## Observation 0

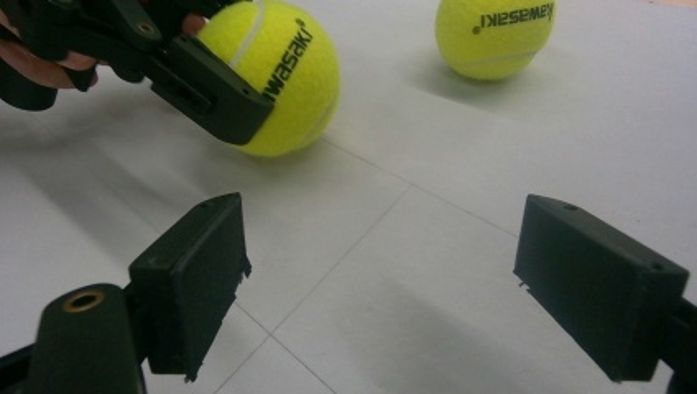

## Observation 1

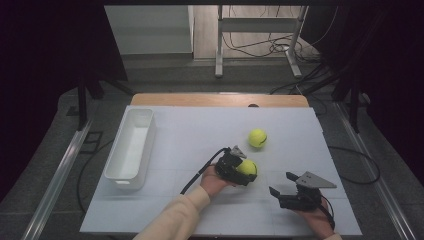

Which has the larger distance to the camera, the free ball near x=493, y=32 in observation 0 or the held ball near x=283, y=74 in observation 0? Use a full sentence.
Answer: Depth comparison of the free ball near x=493, y=32 in observation 0 and the held ball near x=283, y=74 in observation 0: the farther is the free ball.
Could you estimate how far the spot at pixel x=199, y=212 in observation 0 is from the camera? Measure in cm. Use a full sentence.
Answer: The camera depth at the spot at pixel x=199, y=212 in observation 0 is 8.4 centimetres.
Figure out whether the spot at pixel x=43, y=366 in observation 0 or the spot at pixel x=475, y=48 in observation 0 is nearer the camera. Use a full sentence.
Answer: Depth-wise, of the spot at pixel x=475, y=48 in observation 0 and the spot at pixel x=43, y=366 in observation 0, the nearer is the spot at pixel x=43, y=366 in observation 0.
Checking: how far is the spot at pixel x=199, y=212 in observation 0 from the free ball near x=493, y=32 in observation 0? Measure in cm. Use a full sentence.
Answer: The straight-line distance between the spot at pixel x=199, y=212 in observation 0 and the free ball near x=493, y=32 in observation 0 is 18.0 centimetres.
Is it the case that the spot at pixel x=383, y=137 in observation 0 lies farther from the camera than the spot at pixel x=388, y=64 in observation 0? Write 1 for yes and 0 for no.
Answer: 0
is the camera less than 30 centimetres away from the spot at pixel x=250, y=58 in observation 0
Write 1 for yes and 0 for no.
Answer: 1
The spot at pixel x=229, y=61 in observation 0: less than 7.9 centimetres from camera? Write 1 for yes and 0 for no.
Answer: 0
